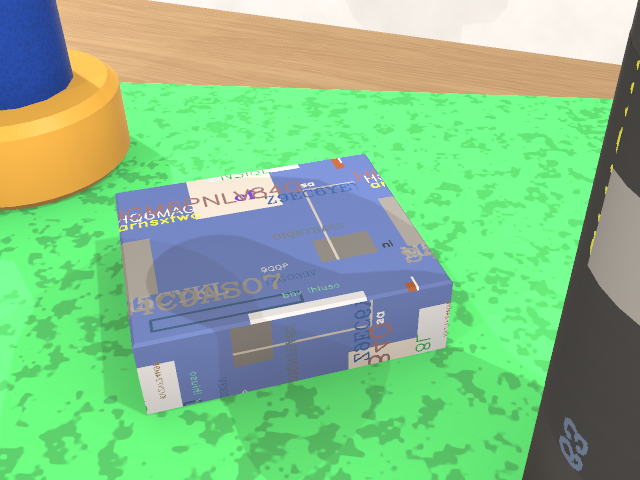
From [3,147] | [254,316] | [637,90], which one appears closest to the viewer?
[637,90]

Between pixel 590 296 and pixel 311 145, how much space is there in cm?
20.9

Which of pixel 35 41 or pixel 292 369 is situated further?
pixel 35 41

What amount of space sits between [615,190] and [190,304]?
119 millimetres

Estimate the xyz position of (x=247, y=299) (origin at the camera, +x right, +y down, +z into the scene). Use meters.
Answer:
(-0.019, 0.016, 0.195)

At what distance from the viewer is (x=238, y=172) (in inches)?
11.80

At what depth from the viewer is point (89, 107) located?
27.6cm

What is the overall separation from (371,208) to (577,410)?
0.112 metres

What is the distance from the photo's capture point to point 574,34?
0.549 m

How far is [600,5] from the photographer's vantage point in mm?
530

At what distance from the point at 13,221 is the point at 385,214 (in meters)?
0.143

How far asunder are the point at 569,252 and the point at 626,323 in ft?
0.483

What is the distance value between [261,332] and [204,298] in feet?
0.061

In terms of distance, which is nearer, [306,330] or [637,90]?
[637,90]

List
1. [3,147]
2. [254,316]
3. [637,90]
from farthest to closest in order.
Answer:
[3,147], [254,316], [637,90]

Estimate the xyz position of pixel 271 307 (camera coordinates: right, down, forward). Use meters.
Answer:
(-0.013, 0.018, 0.193)

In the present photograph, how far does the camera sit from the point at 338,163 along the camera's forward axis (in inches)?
9.93

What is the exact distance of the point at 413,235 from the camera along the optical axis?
218 millimetres

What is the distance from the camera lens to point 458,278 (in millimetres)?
242

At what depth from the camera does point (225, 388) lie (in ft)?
0.655

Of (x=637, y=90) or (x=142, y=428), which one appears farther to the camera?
(x=142, y=428)

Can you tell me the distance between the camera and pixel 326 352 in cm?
20.2

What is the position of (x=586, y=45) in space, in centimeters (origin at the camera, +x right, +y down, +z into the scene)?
(20.1, -14.7, 55.0)
